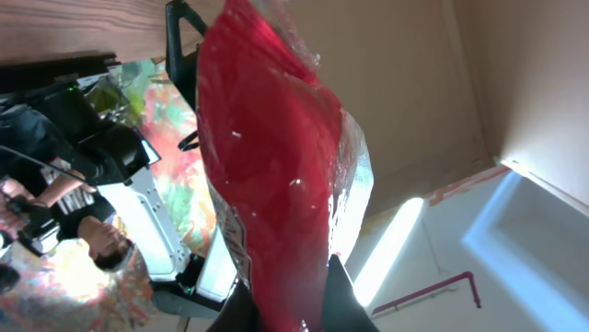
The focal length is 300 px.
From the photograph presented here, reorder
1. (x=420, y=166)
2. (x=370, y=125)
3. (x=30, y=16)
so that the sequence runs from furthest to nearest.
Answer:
(x=420, y=166) > (x=370, y=125) > (x=30, y=16)

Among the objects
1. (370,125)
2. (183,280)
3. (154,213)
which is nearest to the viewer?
(154,213)

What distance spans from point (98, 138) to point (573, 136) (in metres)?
0.951

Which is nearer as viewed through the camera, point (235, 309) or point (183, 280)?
point (235, 309)

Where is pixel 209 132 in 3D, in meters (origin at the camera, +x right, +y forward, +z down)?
(-0.020, 0.071, -0.008)

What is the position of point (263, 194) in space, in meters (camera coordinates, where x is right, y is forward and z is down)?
(-0.007, 0.067, 0.006)

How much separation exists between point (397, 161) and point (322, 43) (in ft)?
1.442

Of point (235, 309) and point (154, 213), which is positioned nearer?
point (235, 309)

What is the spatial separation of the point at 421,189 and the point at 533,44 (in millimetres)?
513

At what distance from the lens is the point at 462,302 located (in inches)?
105.43

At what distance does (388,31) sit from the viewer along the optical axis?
83.9 cm

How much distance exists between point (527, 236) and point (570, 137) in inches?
93.27

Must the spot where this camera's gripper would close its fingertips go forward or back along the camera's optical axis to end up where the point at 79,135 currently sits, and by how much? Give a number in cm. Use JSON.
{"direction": "forward", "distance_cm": 29.6}

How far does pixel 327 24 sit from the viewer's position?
81.4 centimetres

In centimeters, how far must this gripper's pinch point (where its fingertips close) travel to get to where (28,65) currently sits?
42.1

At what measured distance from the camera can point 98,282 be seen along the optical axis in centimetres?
255.3

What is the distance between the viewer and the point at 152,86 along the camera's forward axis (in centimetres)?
203.9

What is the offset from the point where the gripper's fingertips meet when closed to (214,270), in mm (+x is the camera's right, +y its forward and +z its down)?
(-128, 384, 133)

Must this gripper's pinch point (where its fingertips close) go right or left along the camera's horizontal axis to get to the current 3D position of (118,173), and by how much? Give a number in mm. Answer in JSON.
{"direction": "left", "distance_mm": 238}

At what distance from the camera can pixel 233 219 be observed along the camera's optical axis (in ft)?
0.227

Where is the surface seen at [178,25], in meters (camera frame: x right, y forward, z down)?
(-0.101, 0.255, -0.122)

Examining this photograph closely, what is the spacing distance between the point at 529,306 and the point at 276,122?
10.860 feet

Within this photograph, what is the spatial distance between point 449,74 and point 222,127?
0.994 meters

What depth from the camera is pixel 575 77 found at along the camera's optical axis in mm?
610

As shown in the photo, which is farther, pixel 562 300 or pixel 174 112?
pixel 562 300

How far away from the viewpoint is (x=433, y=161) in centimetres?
98.8

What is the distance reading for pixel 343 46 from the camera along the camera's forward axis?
837 mm
